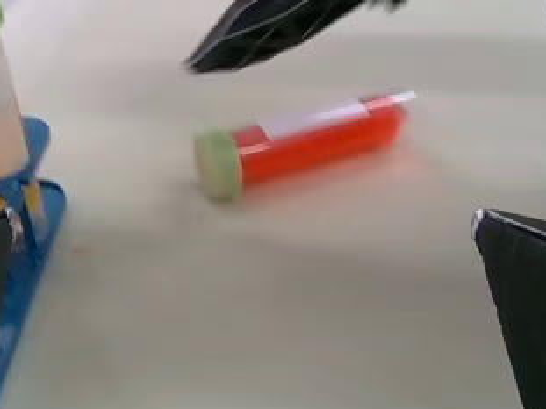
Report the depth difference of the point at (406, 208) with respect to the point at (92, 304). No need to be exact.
Looks like 47mm.
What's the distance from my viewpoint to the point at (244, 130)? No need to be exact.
It's roughly 331mm from the lens.
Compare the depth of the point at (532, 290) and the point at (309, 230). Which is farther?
The point at (309, 230) is more distant.
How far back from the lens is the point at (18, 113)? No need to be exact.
Estimated at 277mm.
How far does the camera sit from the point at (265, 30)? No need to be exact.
Approximately 258mm.
